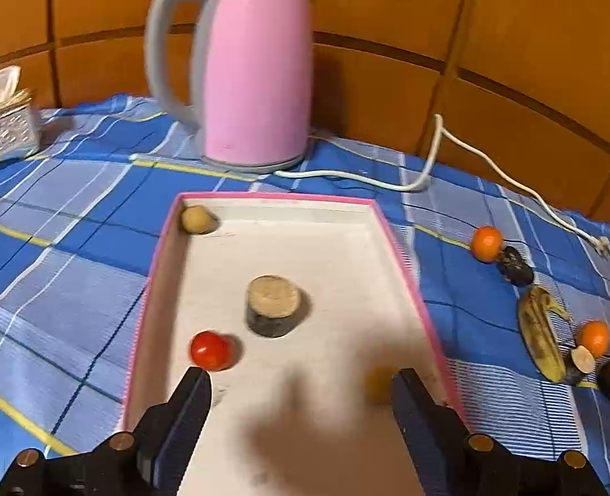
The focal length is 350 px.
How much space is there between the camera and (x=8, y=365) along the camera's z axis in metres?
0.171

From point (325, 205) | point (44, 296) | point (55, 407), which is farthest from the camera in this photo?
point (325, 205)

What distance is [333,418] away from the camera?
192 mm

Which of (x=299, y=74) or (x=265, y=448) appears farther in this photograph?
(x=299, y=74)

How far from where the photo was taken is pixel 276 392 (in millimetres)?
200

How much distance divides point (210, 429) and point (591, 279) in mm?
518

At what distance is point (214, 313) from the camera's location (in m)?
0.241

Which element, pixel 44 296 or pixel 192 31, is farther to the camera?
pixel 192 31

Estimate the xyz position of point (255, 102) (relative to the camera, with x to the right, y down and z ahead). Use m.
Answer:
(-0.052, -0.157, 0.344)

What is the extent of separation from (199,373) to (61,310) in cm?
20.0

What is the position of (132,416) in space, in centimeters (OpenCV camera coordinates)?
(-9.2, 8.8, 15.1)

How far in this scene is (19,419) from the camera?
146mm

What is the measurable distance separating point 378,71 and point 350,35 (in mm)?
71

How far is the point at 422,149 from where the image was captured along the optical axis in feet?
1.785

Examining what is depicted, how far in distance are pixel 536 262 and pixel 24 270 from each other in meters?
0.574

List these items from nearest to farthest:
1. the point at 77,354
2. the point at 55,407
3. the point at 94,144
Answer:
the point at 55,407, the point at 77,354, the point at 94,144

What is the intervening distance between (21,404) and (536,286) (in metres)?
0.466

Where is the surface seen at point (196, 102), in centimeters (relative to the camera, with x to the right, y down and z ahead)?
(-12.1, -16.6, 35.1)

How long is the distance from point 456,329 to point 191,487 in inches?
9.02

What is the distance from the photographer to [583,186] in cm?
49.3

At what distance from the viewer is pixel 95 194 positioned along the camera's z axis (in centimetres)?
34.6

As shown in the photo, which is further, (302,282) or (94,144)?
(94,144)

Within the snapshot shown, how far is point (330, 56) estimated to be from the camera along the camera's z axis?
0.475 metres
